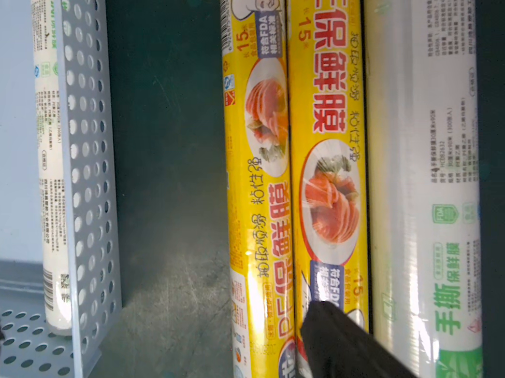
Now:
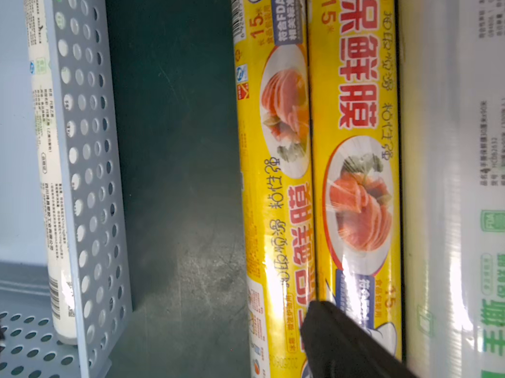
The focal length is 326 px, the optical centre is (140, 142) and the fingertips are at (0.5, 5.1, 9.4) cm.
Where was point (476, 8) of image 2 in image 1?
[425, 31]
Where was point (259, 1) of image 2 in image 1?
[245, 19]
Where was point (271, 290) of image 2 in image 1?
[252, 280]
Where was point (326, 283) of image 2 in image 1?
[302, 274]
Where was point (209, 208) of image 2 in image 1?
[197, 207]
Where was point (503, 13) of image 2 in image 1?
[447, 36]
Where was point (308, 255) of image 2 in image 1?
[286, 247]
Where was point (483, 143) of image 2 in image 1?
[433, 145]
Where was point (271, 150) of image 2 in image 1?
[254, 151]
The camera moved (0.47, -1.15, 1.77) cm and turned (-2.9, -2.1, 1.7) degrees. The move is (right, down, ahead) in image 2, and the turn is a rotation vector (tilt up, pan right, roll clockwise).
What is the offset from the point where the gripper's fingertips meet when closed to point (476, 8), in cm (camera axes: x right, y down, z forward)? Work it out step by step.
In image 1: (425, 31)
Lens distortion: small
With the camera's turn undone = (425, 31) rotated by (2.9, 2.1, -1.7) degrees = (449, -1)
Shift in x = 449 - 476 = -27 px
Pixels from centre = 449 - 140 = 309 px
Depth = (focal length * move right - pixels from centre * move ahead) / shift = (326 * 0.47 - 309 * 1.77) / (-27) = (153.22 - 546.93) / (-27) = -393.71 / (-27) = 14.6 cm
Right of the camera: about 15.1 cm
Down from the camera: about -5.6 cm
From the fingertips = (right, down, depth) - fingertips = (15.1, -5.6, 14.6) - (0.5, 5.1, 9.4) = (14.6, -10.7, 5.2) cm
Between the fingers? no
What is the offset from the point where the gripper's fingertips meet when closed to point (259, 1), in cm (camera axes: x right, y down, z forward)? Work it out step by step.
In image 1: (245, 19)
Lens distortion: small
With the camera's turn undone = (245, 19) rotated by (2.9, 2.1, -1.7) degrees = (257, -5)
Shift in y = -5 - 1 = -6 px, too small to triangulate
Estimated depth: about 17.7 cm
Right of the camera: about 6.4 cm
Down from the camera: about -7.1 cm
From the fingertips = (right, down, depth) - fingertips = (6.4, -7.1, 17.7) - (0.5, 5.1, 9.4) = (5.9, -12.2, 8.3) cm
Between the fingers? no
